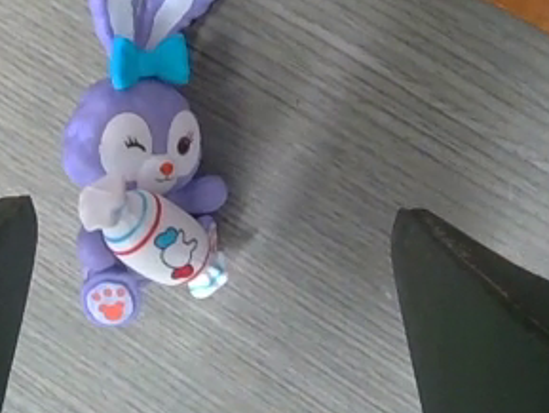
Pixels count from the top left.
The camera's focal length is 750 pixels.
Prompt: So how far away from us is the long-eared purple bunny at (141, 149) in this picture? Tell me briefly.
Response: Around 17.1cm.

Prompt: How far are the surface at (308, 240) and the surface at (137, 370) from each other? Tell me briefly.
Response: About 6.5cm apart.

Prompt: Tell me the distance from the camera to the surface at (137, 370). Answer in a sentence.
Response: The surface at (137, 370) sits about 22.0cm away.

